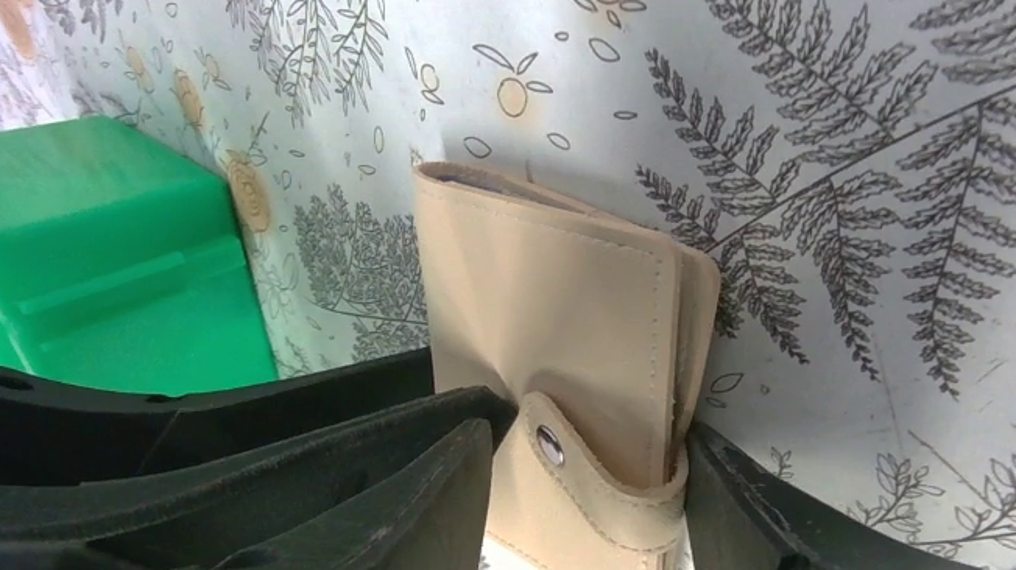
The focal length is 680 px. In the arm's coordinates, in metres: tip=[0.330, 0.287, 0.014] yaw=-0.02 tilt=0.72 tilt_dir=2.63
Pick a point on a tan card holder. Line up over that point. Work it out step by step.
Tan card holder: pixel (572, 299)
Going straight down, the gripper lands at: (587, 437)
Offset right in the image ≈ -0.003 m
Offset up in the image ≈ 0.033 m
Image right, in the arm's axes = (cos(yaw), sin(yaw)) = (cos(-0.02), sin(-0.02)) = (1.000, -0.020)
Image up, in the arm's axes = (-sin(yaw), cos(yaw)) = (0.020, 1.000)
Move = offset right × image right + offset up × image up = -0.003 × (1.000, -0.020) + 0.033 × (0.020, 1.000) = (-0.002, 0.033) m
Goal = tip + move = (0.330, 0.287) + (-0.002, 0.033) = (0.328, 0.320) m
Distance to move = √((-0.002)² + 0.033²) = 0.033 m
Already lined up (within 0.02 m)? 0.033 ≥ 0.02, so no
